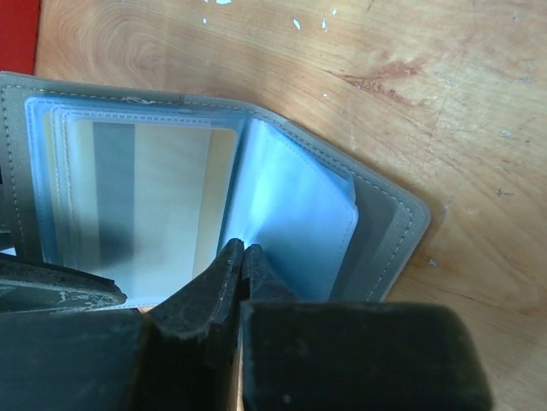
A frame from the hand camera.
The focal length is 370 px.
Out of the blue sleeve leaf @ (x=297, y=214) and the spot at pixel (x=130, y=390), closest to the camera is the spot at pixel (x=130, y=390).
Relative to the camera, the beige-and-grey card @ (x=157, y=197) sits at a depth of 13.7cm.
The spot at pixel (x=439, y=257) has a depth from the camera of 10.5cm.
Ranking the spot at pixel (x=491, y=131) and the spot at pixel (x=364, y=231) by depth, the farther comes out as the spot at pixel (x=364, y=231).
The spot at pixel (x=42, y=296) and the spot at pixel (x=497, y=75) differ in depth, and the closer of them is the spot at pixel (x=497, y=75).
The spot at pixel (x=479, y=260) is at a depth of 9.8cm.
